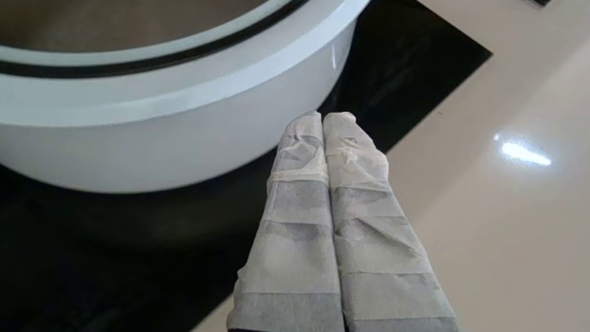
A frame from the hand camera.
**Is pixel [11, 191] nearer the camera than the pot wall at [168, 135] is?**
no

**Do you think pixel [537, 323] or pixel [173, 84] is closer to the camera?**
pixel [173, 84]

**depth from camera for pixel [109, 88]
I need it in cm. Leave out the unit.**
20.2

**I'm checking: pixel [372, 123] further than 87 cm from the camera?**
no

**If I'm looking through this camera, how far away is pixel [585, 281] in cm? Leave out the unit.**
31.0

